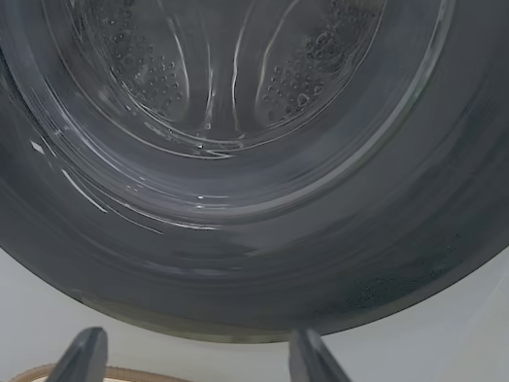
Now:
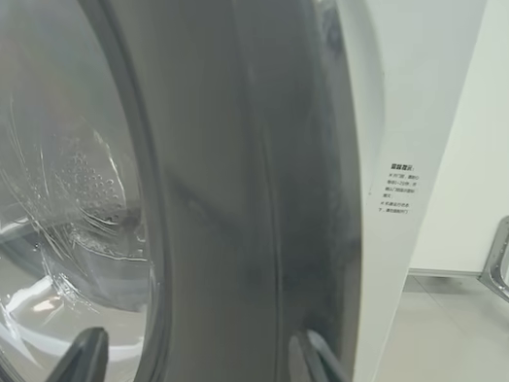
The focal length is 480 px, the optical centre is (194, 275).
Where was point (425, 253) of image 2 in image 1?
out of view
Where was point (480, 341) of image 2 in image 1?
out of view
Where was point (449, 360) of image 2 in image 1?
out of view
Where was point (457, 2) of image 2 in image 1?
out of view
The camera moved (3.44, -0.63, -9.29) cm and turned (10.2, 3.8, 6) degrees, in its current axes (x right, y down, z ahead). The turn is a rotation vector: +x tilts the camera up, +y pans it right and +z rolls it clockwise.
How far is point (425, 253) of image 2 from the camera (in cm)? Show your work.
Match in image 1: out of view, so can't triangulate
Depth by eye ≈ 122.2 cm
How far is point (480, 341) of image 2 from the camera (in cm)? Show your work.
Match in image 1: out of view, so can't triangulate
Depth by eye ≈ 107.5 cm
